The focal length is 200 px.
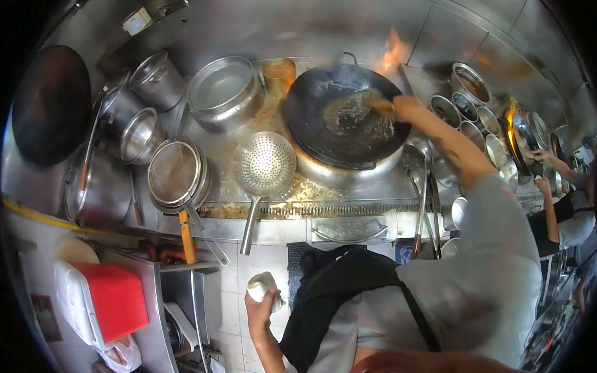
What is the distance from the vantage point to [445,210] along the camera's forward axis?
25.72 inches

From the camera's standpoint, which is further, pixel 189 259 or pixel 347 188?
pixel 347 188

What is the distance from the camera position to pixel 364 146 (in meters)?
0.651

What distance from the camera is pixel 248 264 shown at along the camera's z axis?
1389 mm

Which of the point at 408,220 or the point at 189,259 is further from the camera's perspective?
the point at 408,220

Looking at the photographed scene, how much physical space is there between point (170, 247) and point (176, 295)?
1.240 ft

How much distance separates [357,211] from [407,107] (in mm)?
447

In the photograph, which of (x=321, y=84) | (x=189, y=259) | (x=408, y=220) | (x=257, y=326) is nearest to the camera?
(x=257, y=326)

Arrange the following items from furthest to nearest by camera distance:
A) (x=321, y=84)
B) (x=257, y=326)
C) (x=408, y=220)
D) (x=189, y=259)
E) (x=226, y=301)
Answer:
1. (x=226, y=301)
2. (x=321, y=84)
3. (x=408, y=220)
4. (x=189, y=259)
5. (x=257, y=326)

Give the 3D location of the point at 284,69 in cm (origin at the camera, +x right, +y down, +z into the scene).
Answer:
(-6.7, -53.4, 79.3)

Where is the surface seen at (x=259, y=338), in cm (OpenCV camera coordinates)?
(-9.6, 35.6, 36.1)

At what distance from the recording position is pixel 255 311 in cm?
38.4

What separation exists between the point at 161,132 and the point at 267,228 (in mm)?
720

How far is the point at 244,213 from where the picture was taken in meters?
0.769

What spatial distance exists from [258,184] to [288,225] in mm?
185

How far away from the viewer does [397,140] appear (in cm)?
59.5

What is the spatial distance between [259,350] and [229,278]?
3.707ft

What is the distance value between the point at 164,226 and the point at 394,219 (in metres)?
0.944

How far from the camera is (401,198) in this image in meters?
0.744

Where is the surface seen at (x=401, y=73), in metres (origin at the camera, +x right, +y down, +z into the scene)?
(0.573, -0.640, 0.875)

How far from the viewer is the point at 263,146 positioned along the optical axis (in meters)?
0.730

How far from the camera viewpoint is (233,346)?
3.720 ft
